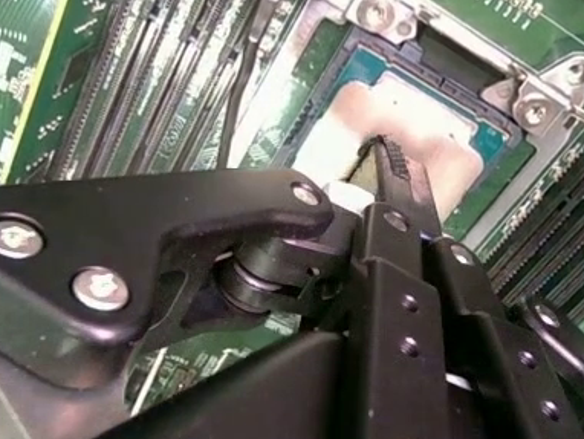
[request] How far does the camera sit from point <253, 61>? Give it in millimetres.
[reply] 152 mm
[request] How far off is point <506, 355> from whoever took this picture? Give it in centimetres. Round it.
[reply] 9 cm
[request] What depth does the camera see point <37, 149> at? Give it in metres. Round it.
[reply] 0.15 m
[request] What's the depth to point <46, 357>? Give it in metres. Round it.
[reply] 0.07 m
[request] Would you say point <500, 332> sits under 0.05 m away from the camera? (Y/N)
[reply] N
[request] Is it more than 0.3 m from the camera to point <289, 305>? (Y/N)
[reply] N
